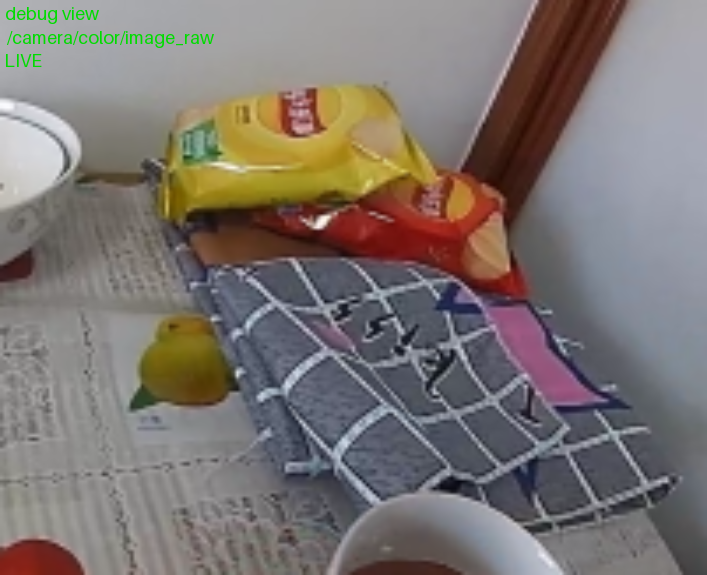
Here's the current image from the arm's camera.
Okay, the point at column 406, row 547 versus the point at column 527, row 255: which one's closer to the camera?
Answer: the point at column 406, row 547
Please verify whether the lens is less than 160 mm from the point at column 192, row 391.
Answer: no
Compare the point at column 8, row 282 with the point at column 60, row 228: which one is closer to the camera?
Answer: the point at column 8, row 282
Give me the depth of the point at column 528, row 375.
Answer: 414 mm
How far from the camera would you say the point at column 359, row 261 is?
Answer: 423 mm
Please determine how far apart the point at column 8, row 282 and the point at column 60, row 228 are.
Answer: 73 mm
